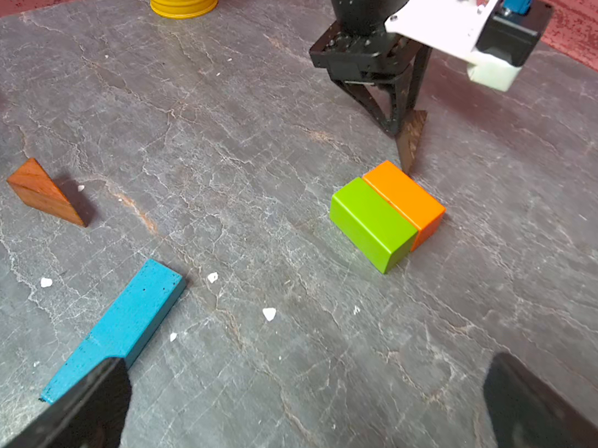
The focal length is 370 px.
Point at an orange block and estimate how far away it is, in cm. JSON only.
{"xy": [423, 211], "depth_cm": 27.3}
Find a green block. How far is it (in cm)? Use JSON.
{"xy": [368, 220], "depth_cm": 26.7}
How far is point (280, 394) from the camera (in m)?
0.22
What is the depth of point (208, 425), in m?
0.21
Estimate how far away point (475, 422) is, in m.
0.21
